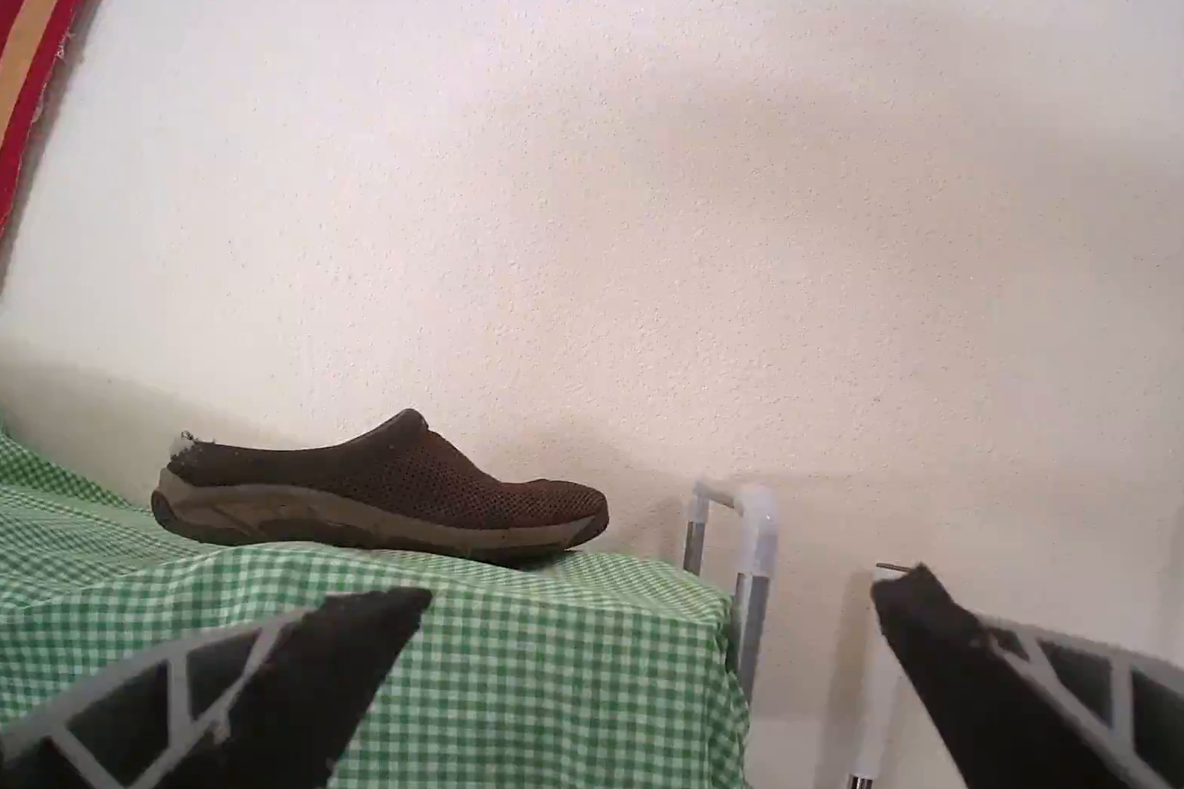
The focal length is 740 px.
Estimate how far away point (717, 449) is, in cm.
59.6
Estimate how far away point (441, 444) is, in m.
0.444
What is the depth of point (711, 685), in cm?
26.3
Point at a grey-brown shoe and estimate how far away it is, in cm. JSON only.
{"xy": [394, 491], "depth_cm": 40.0}
